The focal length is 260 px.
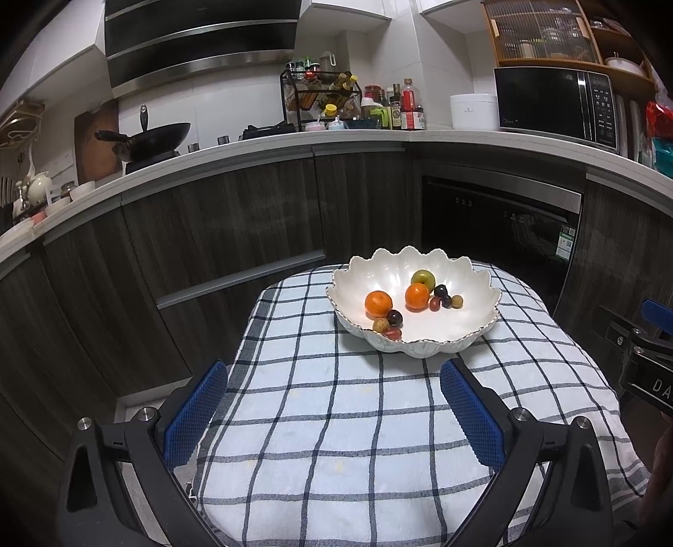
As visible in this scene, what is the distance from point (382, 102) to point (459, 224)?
2.305 feet

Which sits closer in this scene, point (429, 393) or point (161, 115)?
point (429, 393)

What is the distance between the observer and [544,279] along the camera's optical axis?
531 millimetres

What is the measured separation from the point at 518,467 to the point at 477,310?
39.5 centimetres

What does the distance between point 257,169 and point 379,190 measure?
0.43 metres

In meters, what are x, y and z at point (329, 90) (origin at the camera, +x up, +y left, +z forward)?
(0.892, 0.018, 0.931)

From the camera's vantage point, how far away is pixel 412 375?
0.32 meters

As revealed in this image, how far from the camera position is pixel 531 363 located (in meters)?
0.28

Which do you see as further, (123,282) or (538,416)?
(123,282)

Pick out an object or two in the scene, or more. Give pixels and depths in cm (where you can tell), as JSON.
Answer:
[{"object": "wok", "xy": [147, 139], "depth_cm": 58.1}, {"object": "checked cloth", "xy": [337, 442], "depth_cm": 24.3}, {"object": "green apple", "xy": [423, 279], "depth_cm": 44.7}, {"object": "white scalloped bowl", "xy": [463, 337]}]

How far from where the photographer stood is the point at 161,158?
2.134 feet

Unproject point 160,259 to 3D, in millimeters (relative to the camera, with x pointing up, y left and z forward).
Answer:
(79, 501, 627)

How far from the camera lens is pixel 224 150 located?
56.7 centimetres

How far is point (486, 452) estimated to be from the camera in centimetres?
6.1

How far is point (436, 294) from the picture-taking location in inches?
17.58

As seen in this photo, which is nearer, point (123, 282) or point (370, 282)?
point (370, 282)

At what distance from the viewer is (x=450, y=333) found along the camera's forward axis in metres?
0.37

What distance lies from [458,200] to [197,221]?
31.48 inches
